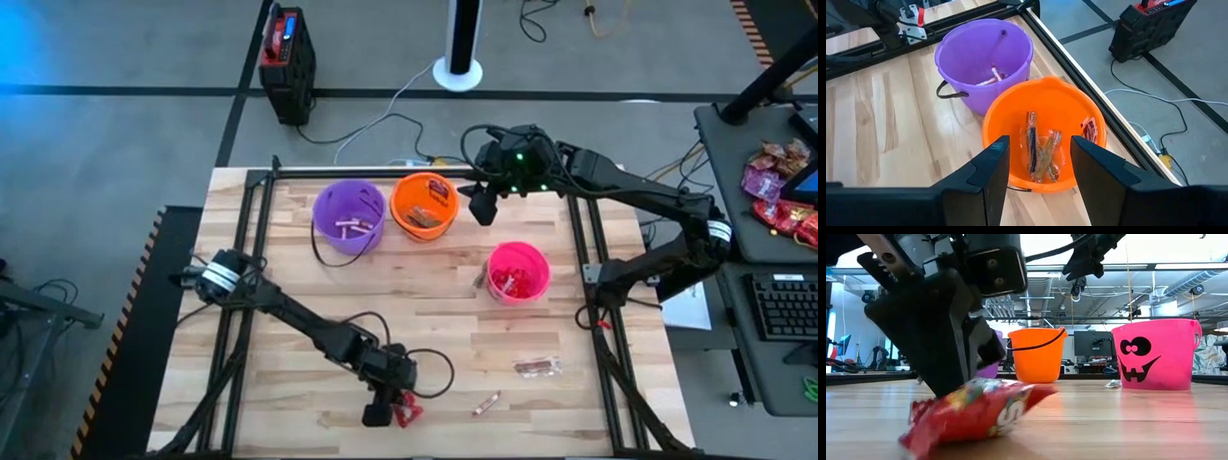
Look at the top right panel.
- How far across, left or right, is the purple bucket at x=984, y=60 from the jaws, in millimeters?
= 107 left
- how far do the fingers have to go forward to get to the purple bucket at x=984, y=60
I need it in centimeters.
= 38.8
